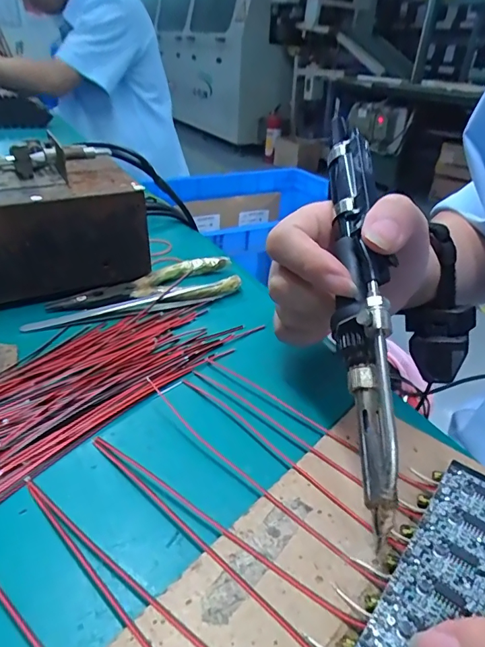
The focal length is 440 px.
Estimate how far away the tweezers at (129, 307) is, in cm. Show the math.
Edges: (20, 330), (240, 285)
Actual size across the line of sight: about 14.8 cm
Size in the image = sqrt((240 - 20)^2 + (330 - 285)^2) = 225 px
Depth = focal length * actual size / size in the image = 440 * 14.8 / 225 = 28.9 cm
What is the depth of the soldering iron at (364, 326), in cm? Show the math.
Edges: (366, 142), (378, 554)
Actual size across the line of sight: about 17.3 cm
Size in the image = sqrt((378 - 366)^2 + (554 - 142)^2) = 412 px
Depth = focal length * actual size / size in the image = 440 * 17.3 / 412 = 18.5 cm
